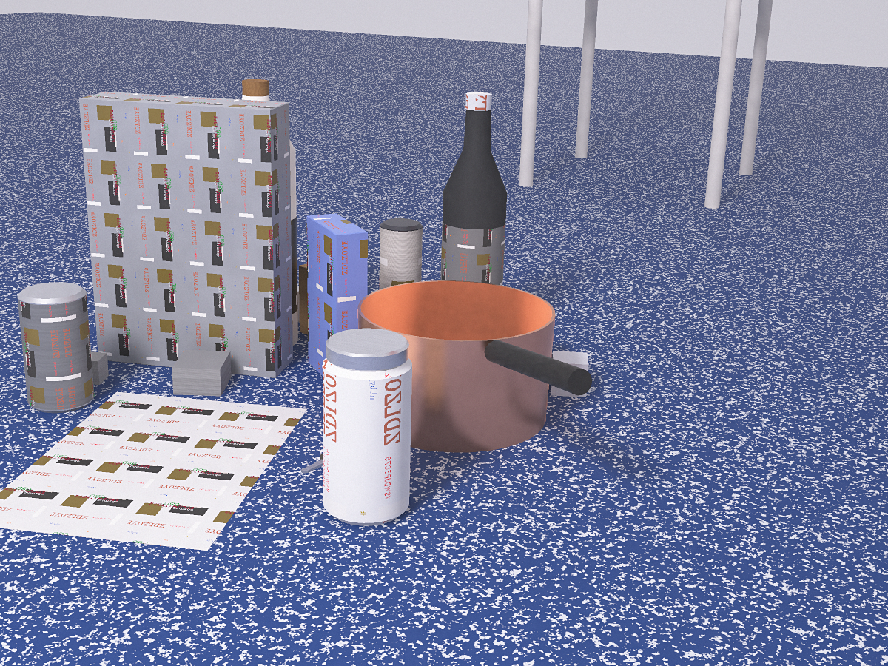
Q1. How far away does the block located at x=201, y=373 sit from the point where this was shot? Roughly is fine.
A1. 1.2m

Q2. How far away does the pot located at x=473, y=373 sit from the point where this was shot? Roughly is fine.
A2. 1.1m

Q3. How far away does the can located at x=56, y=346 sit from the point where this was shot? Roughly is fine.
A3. 1.1m

